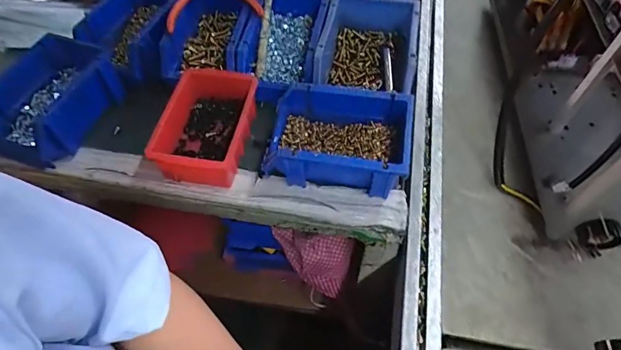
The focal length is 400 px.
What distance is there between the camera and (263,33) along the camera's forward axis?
55.2 centimetres

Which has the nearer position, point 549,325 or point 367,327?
point 549,325

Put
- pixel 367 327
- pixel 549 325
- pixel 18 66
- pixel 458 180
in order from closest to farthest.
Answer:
1. pixel 549 325
2. pixel 458 180
3. pixel 18 66
4. pixel 367 327

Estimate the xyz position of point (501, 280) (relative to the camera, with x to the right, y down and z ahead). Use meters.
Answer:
(0.211, 0.116, 0.444)

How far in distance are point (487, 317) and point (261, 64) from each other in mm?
408

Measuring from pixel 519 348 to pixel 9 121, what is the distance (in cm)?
65.7

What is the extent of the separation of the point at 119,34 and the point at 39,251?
0.48 m

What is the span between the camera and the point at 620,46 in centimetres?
41.1

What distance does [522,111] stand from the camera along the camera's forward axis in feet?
1.71

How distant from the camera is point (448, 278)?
44.2cm

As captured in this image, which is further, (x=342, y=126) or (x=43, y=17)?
(x=43, y=17)

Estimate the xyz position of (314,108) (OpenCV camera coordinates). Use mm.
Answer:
(5, -80, 481)

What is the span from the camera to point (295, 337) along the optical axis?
794 mm

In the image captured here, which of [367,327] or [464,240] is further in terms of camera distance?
[367,327]

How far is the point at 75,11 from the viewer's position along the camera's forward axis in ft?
1.96

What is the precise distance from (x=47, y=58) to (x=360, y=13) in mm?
442

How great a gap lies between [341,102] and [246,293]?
45.9 centimetres

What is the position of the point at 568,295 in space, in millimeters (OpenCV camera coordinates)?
(277, 129, 431)

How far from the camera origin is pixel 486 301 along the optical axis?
0.43 metres

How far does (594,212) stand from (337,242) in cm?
32.2

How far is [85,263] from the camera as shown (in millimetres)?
253

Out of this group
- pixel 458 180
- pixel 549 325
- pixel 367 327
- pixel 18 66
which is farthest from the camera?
pixel 367 327

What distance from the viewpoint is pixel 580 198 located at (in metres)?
0.39
